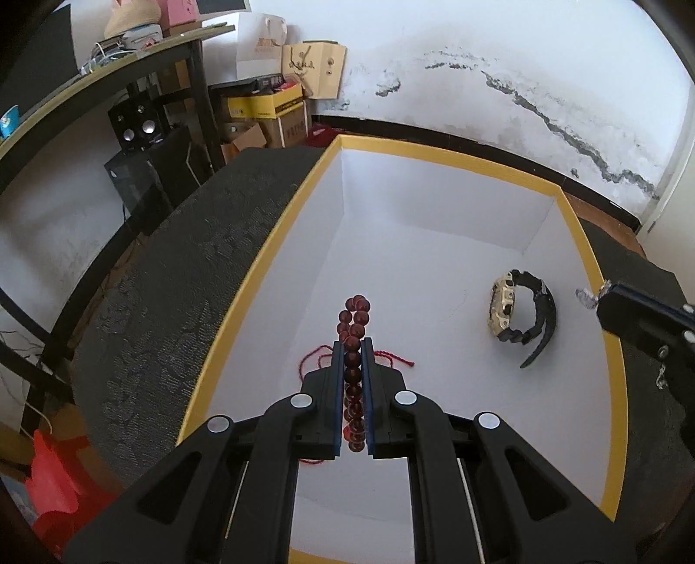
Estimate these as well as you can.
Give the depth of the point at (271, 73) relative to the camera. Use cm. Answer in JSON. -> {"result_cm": 101.4}
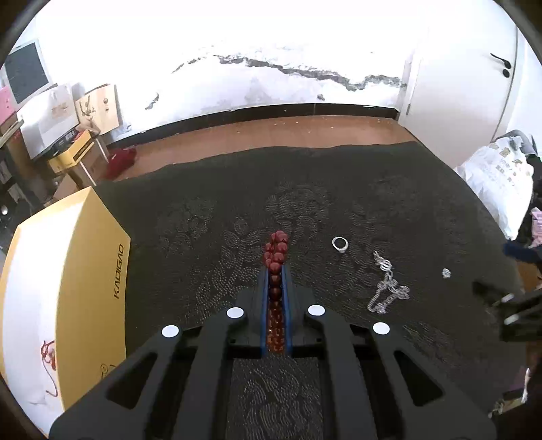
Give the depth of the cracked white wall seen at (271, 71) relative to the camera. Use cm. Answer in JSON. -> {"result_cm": 114.3}
